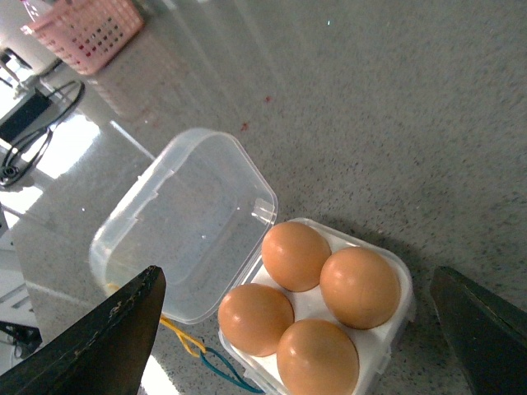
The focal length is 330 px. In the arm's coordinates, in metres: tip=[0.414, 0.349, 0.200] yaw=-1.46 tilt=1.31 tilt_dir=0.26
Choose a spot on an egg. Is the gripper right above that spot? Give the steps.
Egg: pixel (255, 313)
Where the gripper would land: (374, 360)
Error right in the picture ≈ -0.057 m
Error up in the picture ≈ 0.028 m
Picture right, in the arm's axes = (cos(yaw), sin(yaw)) = (cos(-1.46), sin(-1.46)) = (0.111, -0.994)
Picture up, in the arm's axes = (-sin(yaw), cos(yaw)) = (0.994, 0.111)
Move = error right × picture right + error up × picture up = -0.057 × (0.111, -0.994) + 0.028 × (0.994, 0.111) = (0.022, 0.060) m
New position = tip + move = (0.414, 0.349) + (0.022, 0.060) = (0.436, 0.409) m
Length of the move = √(0.022² + 0.060²) = 0.064 m
Lined up (within 0.02 m)? 0.064 ≥ 0.02, so no
